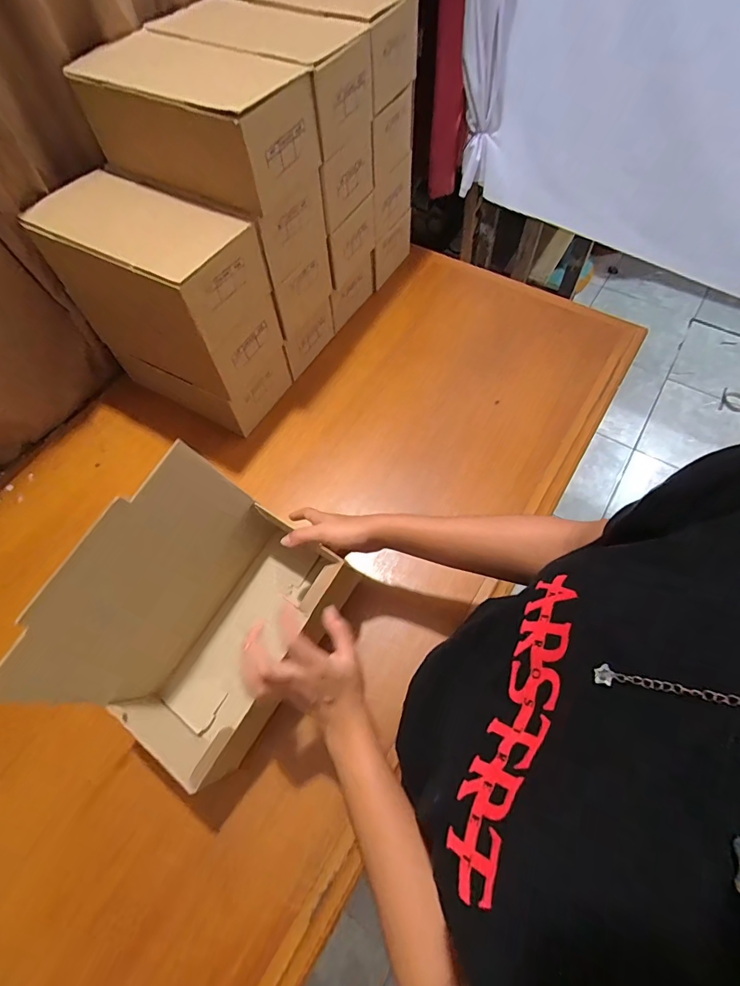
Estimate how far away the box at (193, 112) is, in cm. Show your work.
Endpoints: (64, 73), (318, 137)
Actual span ≈ 33.1 cm
Apparent span = √((318 - 64)² + (137 - 73)²) = 262 px
Focal length ≈ 440 px
Depth = focal length · actual span / apparent span = 440 · 33.1 / 262 = 55.6 cm
